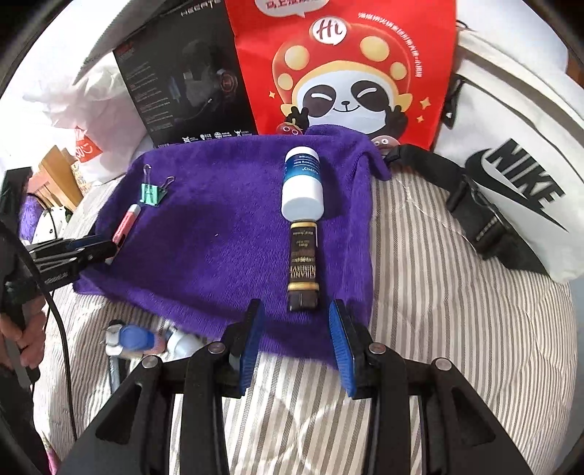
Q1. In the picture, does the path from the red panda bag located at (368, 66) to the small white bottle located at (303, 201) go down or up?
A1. down

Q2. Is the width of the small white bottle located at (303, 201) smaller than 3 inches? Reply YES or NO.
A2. YES.

